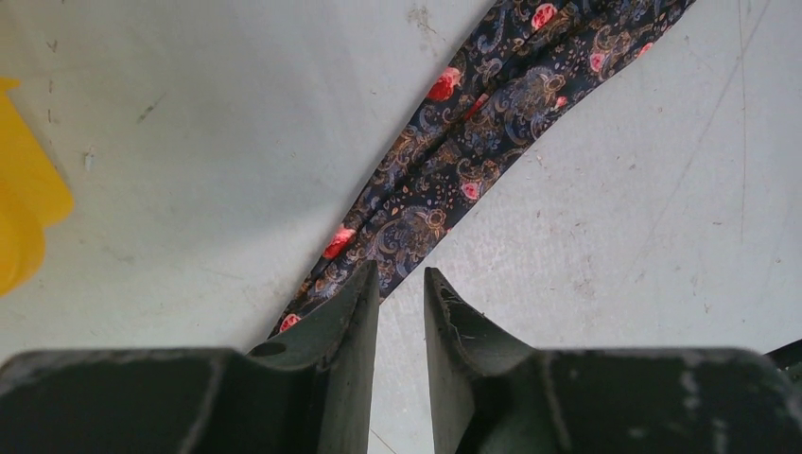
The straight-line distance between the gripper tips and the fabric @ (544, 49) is 12.8 centimetres.
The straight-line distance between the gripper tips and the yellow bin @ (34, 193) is 14.1 centimetres.
